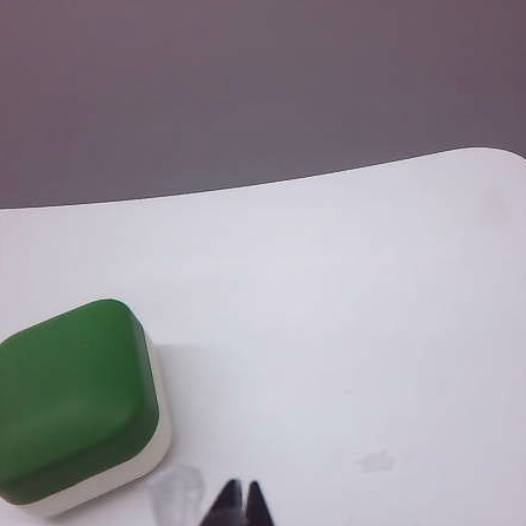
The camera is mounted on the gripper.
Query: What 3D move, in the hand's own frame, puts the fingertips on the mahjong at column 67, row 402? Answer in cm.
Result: Move 10.3 cm left, 10.5 cm down and 12.8 cm forward.
